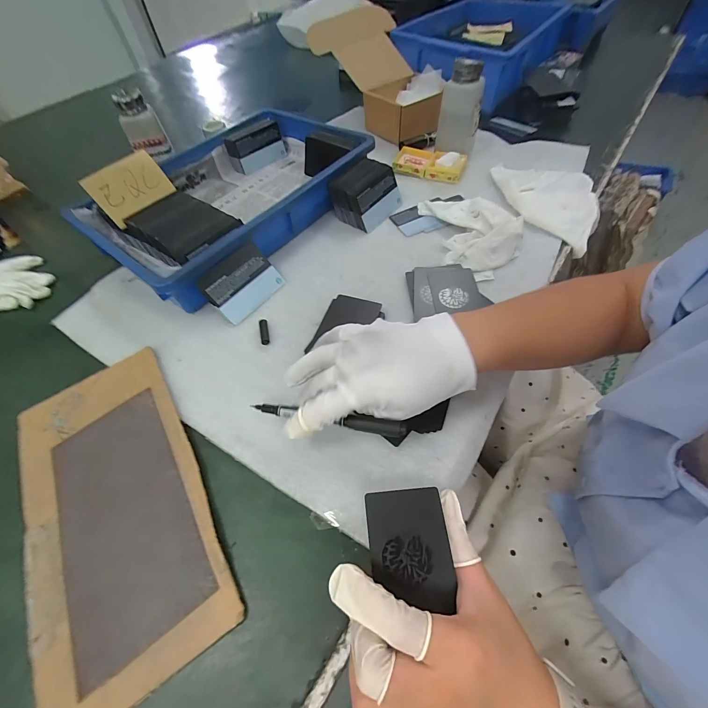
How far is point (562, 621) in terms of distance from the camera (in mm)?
286

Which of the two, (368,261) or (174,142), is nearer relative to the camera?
(368,261)

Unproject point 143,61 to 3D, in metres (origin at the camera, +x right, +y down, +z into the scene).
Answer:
(-0.779, -1.084, 1.237)

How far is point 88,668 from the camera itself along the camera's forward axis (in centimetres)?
22.2

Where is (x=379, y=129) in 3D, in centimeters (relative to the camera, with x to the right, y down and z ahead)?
(4.6, -39.7, 59.1)

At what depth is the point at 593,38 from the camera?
89.7 cm

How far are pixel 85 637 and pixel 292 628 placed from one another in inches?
5.64

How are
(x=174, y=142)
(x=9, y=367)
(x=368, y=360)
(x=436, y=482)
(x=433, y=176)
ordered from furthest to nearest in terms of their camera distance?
1. (x=174, y=142)
2. (x=433, y=176)
3. (x=9, y=367)
4. (x=436, y=482)
5. (x=368, y=360)

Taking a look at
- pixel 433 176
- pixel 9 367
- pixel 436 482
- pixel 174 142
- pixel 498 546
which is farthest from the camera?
pixel 174 142

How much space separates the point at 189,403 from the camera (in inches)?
13.00

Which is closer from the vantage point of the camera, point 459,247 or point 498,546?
point 498,546

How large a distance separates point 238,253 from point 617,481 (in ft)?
1.33

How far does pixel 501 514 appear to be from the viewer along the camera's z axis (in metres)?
0.36

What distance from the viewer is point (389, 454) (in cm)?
29.0

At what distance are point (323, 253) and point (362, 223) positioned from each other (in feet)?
0.24

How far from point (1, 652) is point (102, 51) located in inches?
58.87

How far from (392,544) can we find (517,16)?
3.682ft

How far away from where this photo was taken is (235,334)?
376 millimetres

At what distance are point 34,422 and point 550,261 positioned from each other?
0.60m

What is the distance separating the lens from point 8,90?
1093mm

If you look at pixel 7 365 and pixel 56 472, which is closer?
pixel 56 472

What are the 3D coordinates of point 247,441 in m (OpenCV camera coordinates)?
(-0.098, 0.080, 0.308)

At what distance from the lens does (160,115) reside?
3.379 feet
